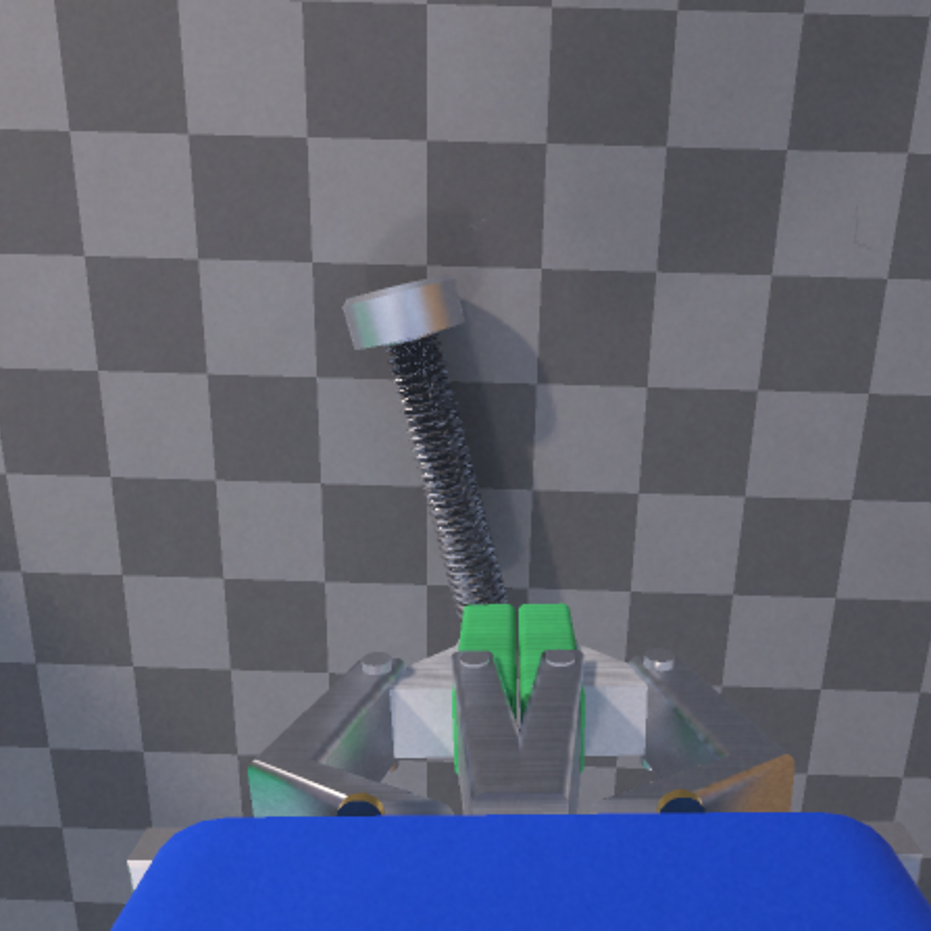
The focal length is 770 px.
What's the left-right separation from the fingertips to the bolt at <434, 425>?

left by 0.9 in

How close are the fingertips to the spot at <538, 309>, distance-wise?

4.3 in

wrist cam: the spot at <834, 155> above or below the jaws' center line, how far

up by 3.7 in

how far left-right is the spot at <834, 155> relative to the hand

right by 3.3 in

